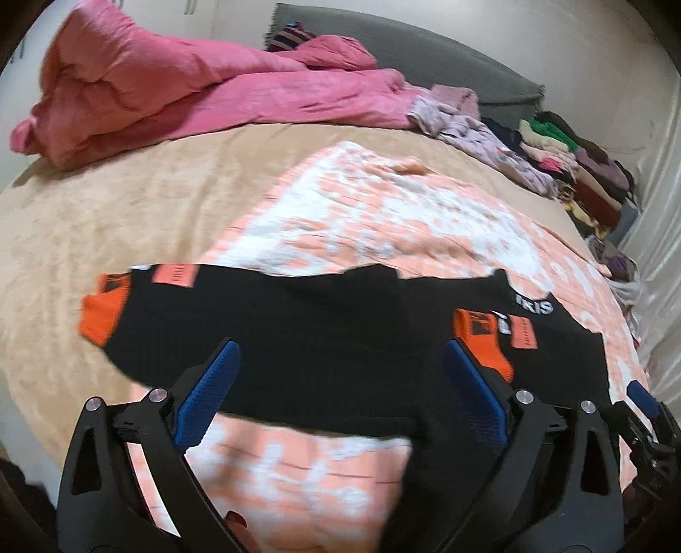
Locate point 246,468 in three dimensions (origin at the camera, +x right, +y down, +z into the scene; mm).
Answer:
(-65, 136, 134)

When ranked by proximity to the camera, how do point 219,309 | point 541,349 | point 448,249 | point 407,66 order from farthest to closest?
point 407,66 > point 448,249 > point 541,349 > point 219,309

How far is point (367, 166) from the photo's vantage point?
18.28 inches

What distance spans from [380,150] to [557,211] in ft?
2.583

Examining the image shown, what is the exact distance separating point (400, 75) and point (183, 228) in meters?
1.614

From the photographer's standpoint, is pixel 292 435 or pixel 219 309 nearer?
pixel 292 435

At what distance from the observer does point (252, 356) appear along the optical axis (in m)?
0.188

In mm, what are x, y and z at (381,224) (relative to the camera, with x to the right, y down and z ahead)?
(56, -64, 350)

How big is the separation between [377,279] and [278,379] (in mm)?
115

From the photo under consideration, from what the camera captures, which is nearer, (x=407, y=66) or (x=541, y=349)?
(x=541, y=349)

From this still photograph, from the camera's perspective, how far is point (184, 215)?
29.2cm

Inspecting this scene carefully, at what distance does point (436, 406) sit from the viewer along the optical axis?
17.7cm

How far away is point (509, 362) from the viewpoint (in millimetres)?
226

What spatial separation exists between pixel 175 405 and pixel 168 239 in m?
0.261

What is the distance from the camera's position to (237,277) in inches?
9.35

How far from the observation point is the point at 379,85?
81.7 centimetres

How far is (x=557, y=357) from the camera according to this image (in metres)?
0.243
